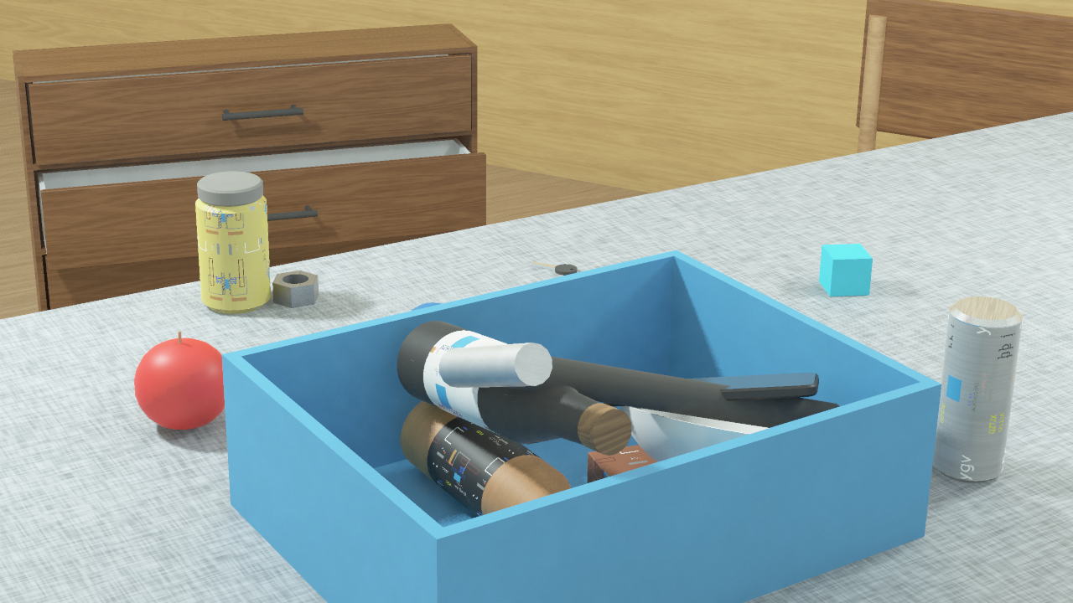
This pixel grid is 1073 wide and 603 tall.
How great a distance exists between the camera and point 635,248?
1.783 m

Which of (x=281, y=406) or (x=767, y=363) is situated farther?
(x=767, y=363)

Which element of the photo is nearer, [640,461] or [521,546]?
[521,546]

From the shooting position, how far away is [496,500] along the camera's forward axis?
1.207m

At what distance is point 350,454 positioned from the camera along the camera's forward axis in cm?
110.3

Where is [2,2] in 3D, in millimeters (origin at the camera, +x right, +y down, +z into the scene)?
(-1587, -890, 5245)

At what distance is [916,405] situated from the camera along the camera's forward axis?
120.5 cm

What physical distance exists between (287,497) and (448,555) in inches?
8.16

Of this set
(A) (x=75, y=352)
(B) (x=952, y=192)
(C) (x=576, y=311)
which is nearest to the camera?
(C) (x=576, y=311)

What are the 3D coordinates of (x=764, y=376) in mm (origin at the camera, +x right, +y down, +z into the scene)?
(163, 54, 1268)

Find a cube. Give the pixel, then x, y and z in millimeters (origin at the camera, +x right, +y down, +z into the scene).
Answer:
[845, 270], at (291, -30, 1662)

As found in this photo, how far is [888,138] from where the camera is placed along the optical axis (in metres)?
4.131

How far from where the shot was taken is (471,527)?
1022 mm

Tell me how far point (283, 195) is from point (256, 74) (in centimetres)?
20.0

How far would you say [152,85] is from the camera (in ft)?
9.100

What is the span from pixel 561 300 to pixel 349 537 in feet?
1.099

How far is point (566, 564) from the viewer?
1072 millimetres

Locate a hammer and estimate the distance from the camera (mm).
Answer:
(614,384), 1173 mm

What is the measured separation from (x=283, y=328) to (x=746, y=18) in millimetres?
2796
